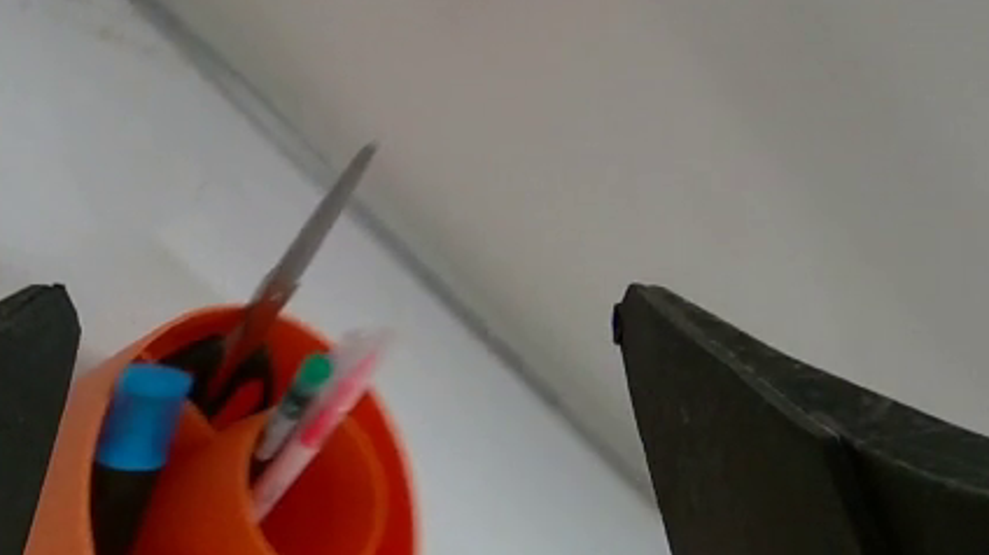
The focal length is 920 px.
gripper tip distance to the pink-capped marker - 15.1 cm
